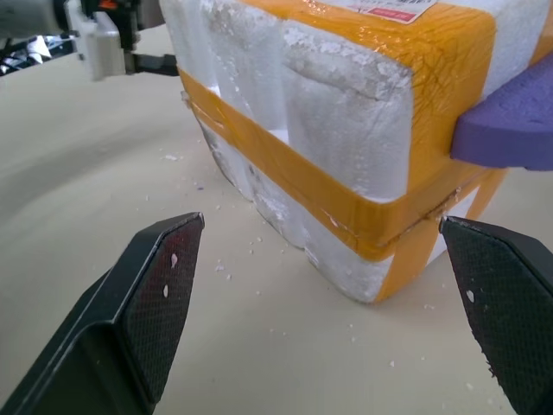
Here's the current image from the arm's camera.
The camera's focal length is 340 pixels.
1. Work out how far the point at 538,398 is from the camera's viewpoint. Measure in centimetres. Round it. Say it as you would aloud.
Six centimetres.
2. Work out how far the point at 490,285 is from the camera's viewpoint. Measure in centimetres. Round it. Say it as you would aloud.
Eight centimetres.
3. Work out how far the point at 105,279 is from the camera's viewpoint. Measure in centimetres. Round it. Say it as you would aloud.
Seven centimetres.
